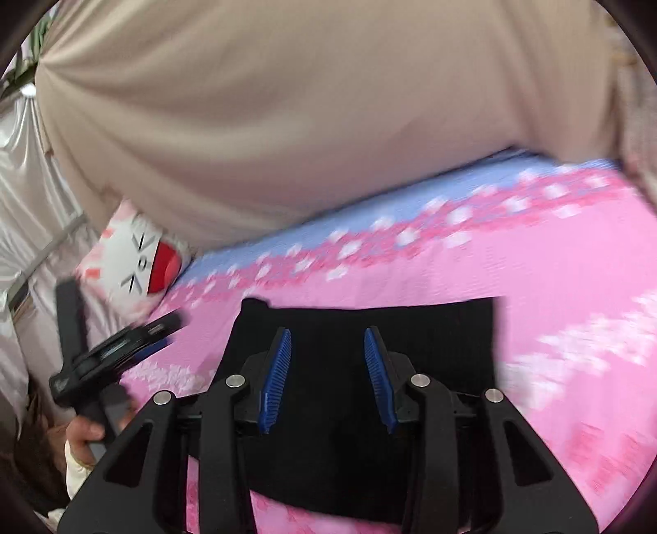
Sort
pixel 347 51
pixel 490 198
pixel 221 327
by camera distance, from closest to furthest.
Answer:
pixel 347 51, pixel 490 198, pixel 221 327

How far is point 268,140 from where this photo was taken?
38.2 centimetres

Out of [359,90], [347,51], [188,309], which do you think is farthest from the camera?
[188,309]

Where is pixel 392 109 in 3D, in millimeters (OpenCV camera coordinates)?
(96, -237, 317)

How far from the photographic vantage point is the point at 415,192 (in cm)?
45.6

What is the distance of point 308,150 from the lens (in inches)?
15.44

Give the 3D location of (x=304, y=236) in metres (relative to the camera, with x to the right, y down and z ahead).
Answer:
(-0.053, -0.068, 0.553)

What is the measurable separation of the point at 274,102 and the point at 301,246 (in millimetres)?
293

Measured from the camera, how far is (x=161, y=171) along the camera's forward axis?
0.498 m

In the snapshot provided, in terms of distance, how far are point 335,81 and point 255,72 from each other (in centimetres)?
12.6

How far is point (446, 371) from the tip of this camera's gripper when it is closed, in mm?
139

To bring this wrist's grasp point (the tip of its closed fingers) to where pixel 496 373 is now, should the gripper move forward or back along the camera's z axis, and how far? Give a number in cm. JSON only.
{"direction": "forward", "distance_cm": 4.3}

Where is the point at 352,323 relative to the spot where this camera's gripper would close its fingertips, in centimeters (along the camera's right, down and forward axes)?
(2.8, 3.1, 17.4)

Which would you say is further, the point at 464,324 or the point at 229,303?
the point at 229,303

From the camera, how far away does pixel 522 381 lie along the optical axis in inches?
5.96

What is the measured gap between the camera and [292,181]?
0.455 meters

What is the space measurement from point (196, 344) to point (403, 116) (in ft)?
1.776

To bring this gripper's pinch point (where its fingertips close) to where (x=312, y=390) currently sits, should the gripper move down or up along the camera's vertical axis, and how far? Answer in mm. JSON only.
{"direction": "down", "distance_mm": 98}

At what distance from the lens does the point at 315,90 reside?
1.017 feet

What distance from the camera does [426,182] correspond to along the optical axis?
46.0 cm

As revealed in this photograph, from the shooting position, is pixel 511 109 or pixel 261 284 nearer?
pixel 511 109

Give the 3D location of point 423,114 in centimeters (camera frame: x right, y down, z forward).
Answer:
(14.6, -23.4, 31.7)

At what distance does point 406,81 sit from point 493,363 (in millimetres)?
368

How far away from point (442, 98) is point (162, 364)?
2.356ft

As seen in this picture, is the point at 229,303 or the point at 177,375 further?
the point at 229,303

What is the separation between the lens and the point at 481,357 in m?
0.190

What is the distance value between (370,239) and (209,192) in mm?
383
